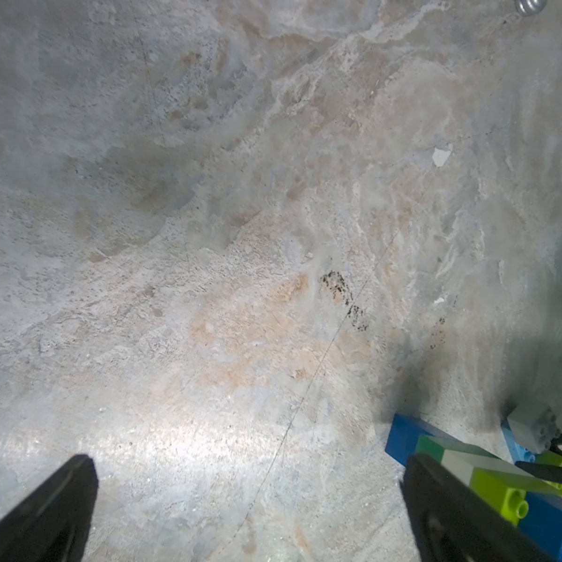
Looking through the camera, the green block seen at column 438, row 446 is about 8.4 in away.
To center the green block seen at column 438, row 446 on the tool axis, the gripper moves 5.0 in right and 3.9 in down.
